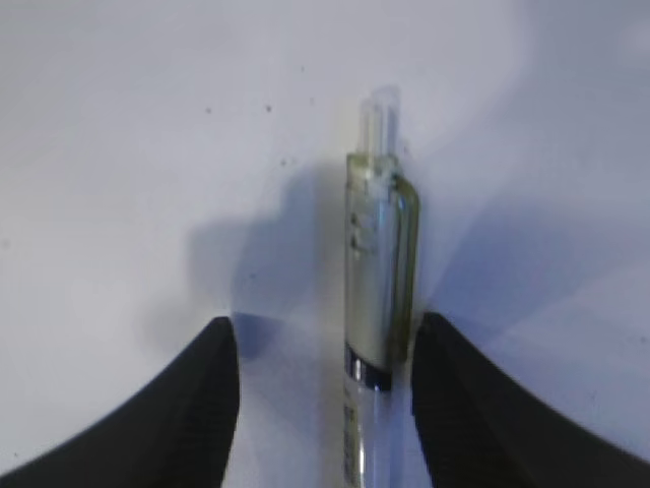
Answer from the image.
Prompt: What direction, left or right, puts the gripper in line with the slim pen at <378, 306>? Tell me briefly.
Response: From the hand's current position, the slim pen at <378, 306> is to the right.

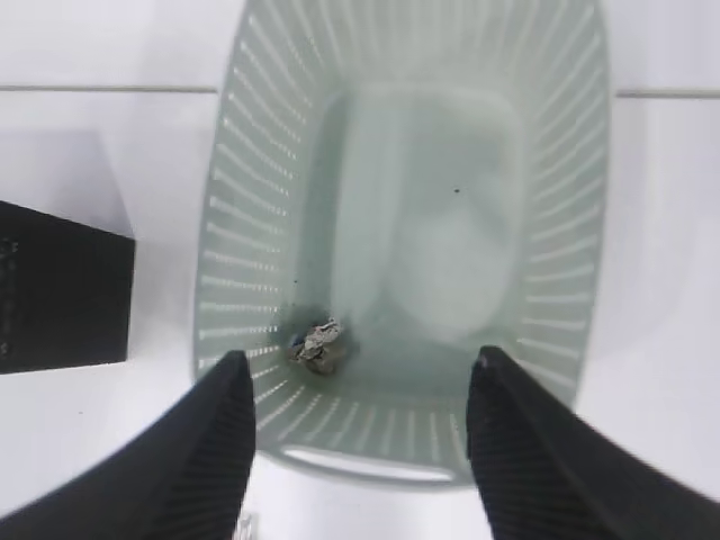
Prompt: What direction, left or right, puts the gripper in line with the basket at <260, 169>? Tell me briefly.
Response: From the hand's current position, the basket at <260, 169> is to the left.

